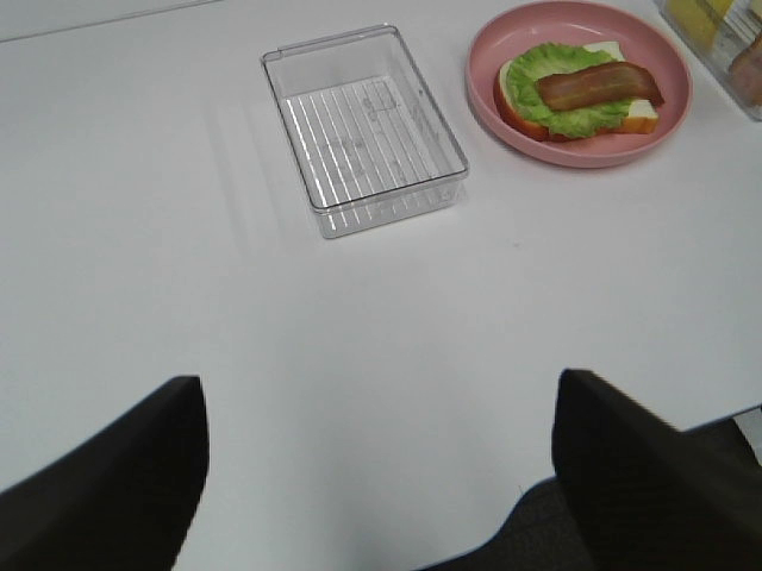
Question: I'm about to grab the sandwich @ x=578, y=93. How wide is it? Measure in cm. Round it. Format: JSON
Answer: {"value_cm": 15}

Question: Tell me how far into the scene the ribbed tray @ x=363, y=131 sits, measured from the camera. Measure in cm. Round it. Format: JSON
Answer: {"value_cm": 56}

